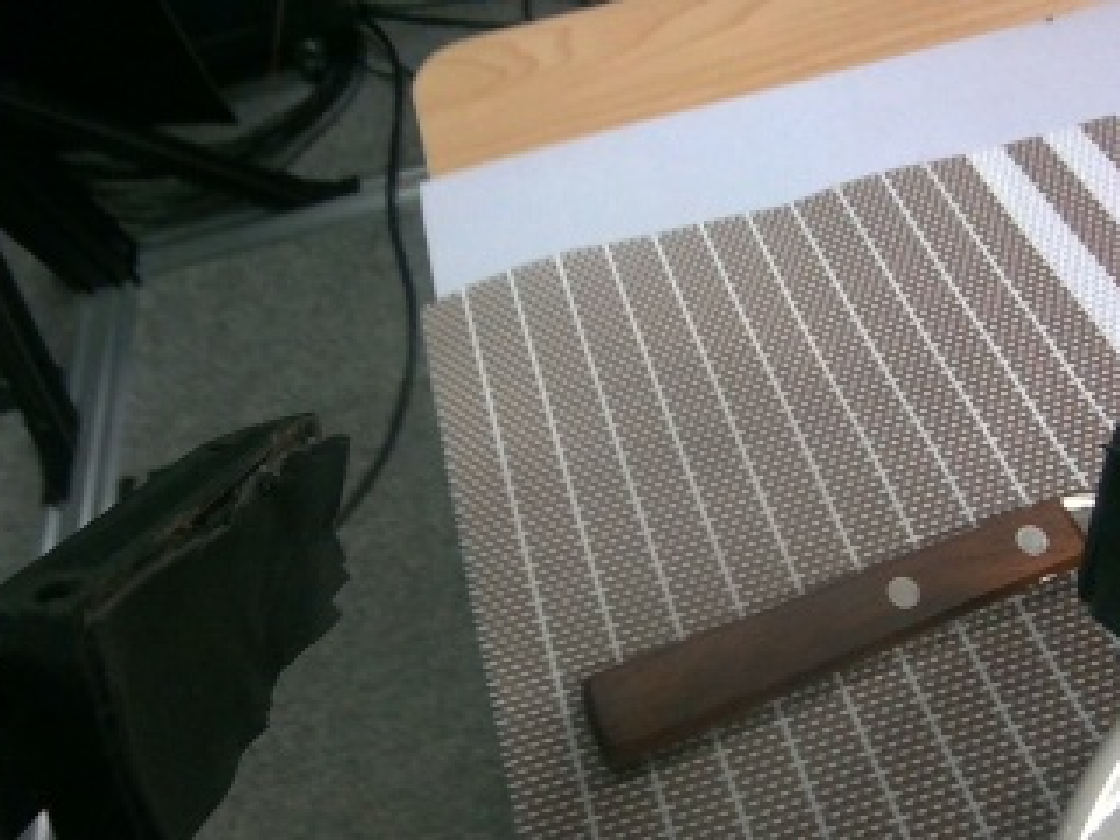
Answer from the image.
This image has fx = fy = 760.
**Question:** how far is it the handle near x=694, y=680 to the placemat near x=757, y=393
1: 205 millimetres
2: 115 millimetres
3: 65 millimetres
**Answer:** 3

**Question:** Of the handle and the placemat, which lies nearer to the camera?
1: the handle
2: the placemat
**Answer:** 1

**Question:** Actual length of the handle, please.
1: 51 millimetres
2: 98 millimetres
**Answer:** 2

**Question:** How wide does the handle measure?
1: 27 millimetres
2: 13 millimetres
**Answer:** 2

